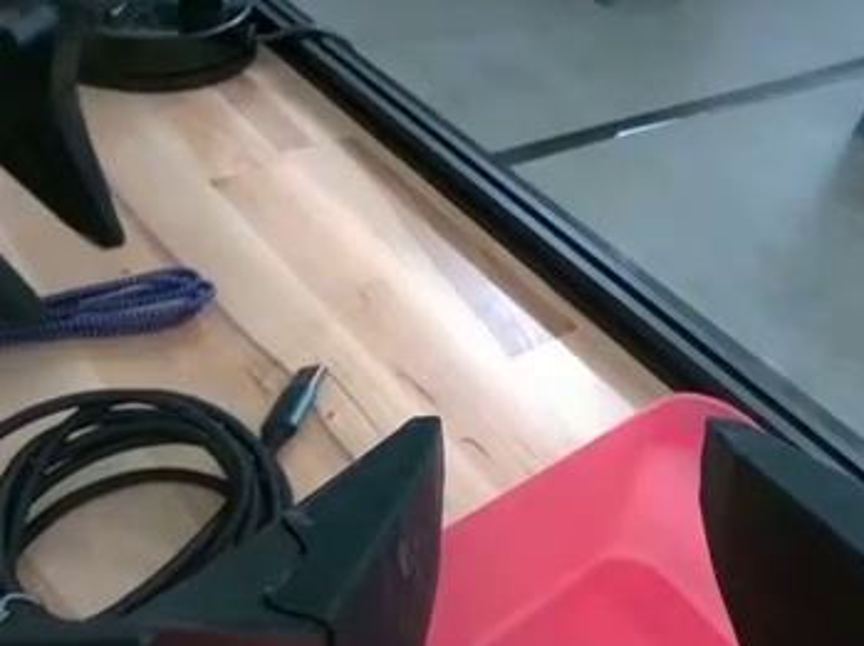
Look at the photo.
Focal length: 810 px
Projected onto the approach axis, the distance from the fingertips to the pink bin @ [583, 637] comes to 9.9 cm.
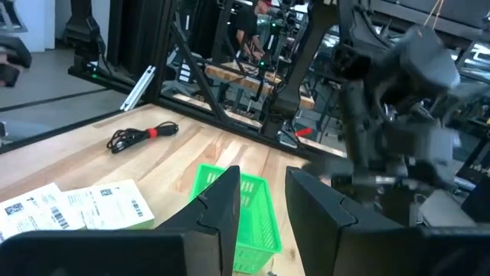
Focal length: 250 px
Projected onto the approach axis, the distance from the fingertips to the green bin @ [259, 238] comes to 16.9 cm.
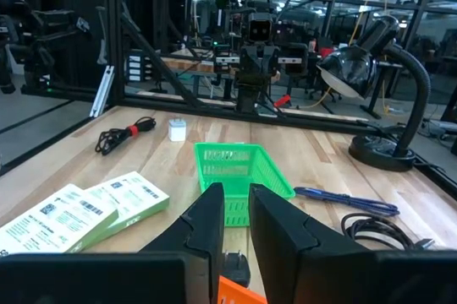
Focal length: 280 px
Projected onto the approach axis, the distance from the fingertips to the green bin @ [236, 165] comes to 32.5 cm.
